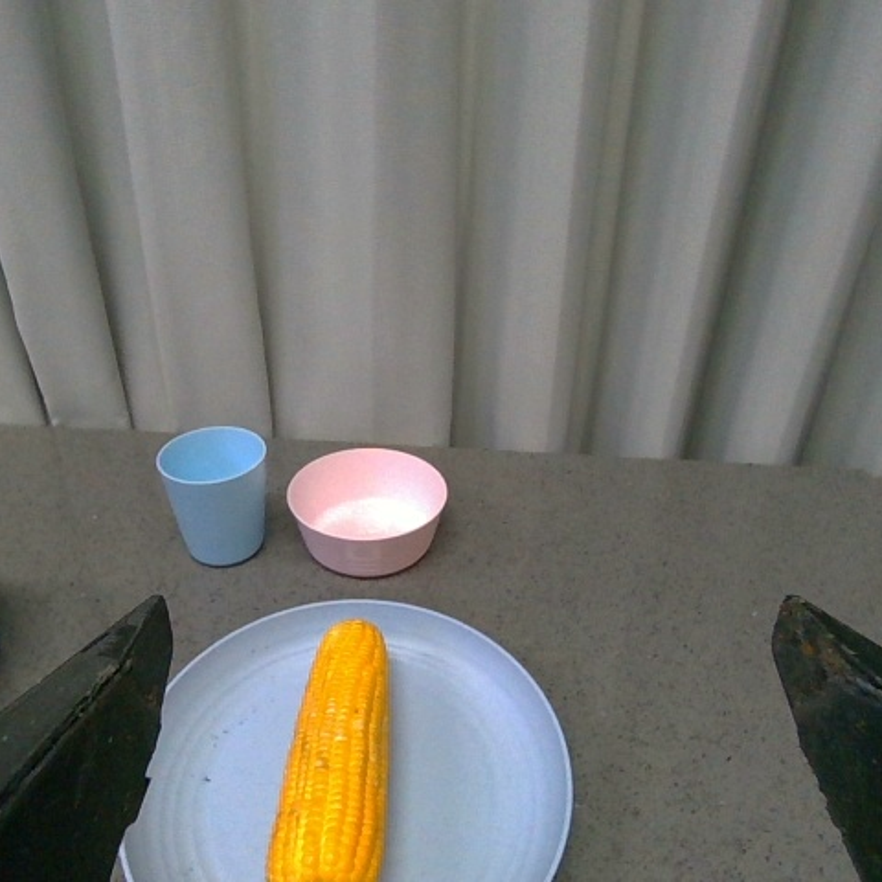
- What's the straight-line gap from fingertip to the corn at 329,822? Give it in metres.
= 0.261
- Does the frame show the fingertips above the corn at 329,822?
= yes
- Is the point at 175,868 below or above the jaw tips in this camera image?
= below
